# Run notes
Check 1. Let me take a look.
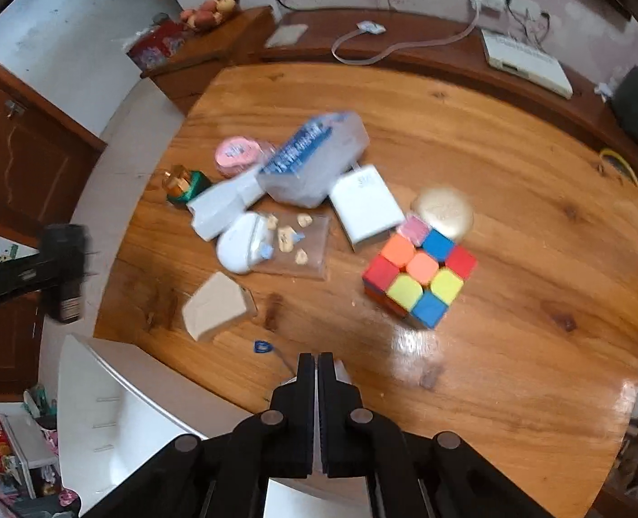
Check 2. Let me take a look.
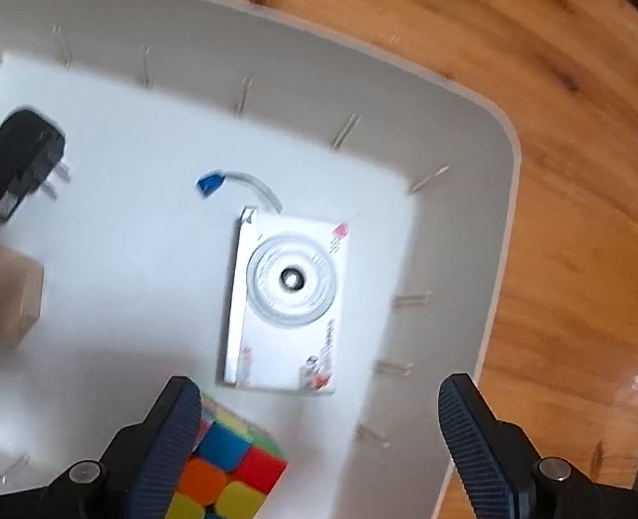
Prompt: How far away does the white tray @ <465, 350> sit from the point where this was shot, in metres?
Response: 0.17

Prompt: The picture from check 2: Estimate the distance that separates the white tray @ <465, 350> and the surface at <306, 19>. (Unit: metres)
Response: 0.23

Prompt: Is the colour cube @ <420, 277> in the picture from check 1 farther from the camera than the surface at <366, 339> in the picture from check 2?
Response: No.

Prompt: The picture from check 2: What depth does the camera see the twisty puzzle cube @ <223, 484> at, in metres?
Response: 0.16

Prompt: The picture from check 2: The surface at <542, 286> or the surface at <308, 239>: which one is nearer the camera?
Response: surface at <308, 239>

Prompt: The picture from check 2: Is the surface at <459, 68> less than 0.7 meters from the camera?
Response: Yes.

